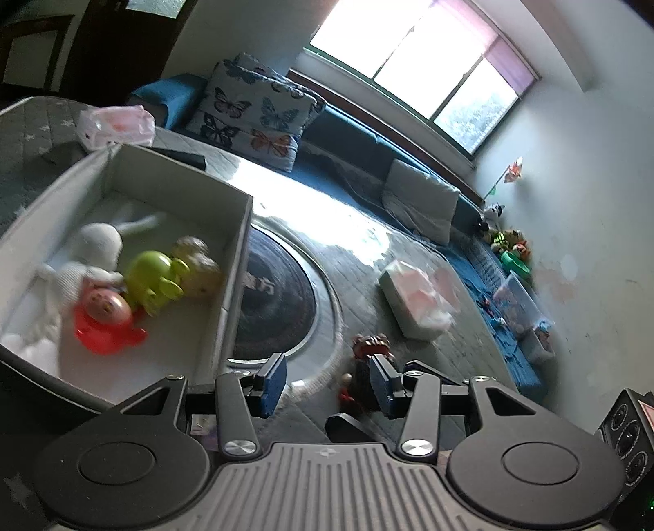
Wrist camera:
the spot at pixel <387, 195> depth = 1.98 meters
how much farther the spot at pixel <522, 382> is than the spot at pixel <151, 367> = 1.15 meters
camera-to-spot at pixel <518, 464> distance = 0.05 meters
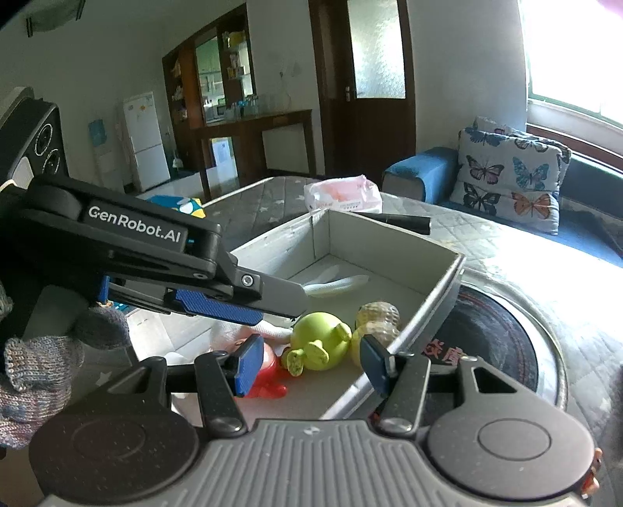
the spot at pixel <494, 160> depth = 1.21 meters
camera-to-spot at pixel <310, 103> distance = 2.24 meters
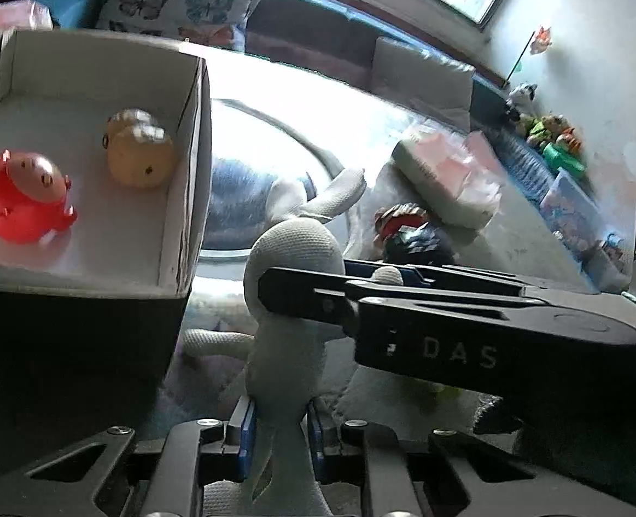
the spot at pixel <247, 191> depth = 0.32 meters
camera-to-spot at pixel <119, 0> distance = 1.20 meters
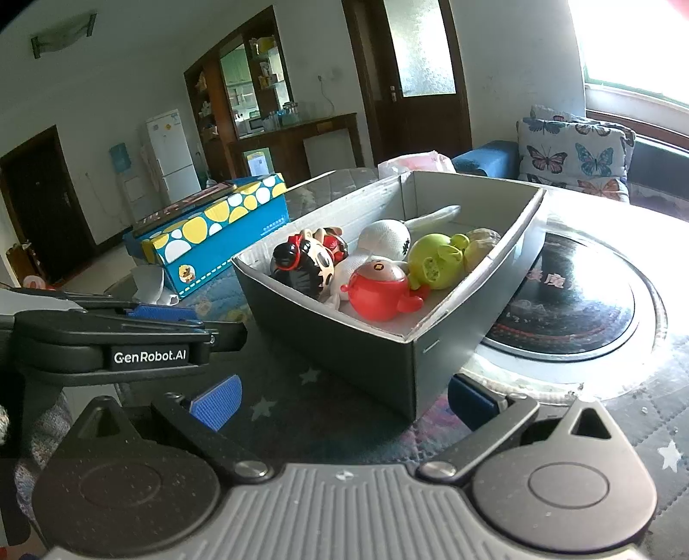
the spot at pixel <104, 236> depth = 3.45 meters
camera-to-spot at pixel <213, 45> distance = 2.81 meters
